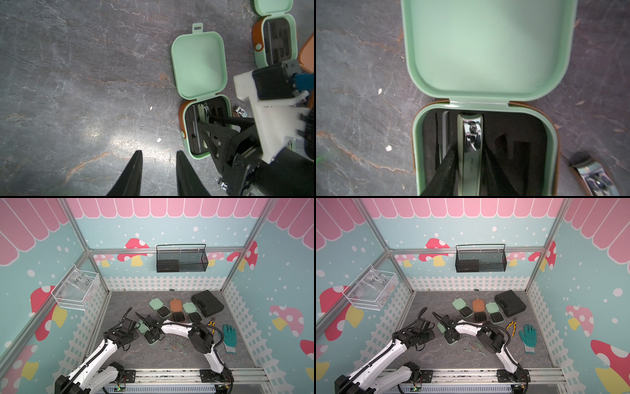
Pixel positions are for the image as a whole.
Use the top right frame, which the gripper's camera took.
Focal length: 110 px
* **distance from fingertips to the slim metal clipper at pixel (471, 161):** 0.012 m
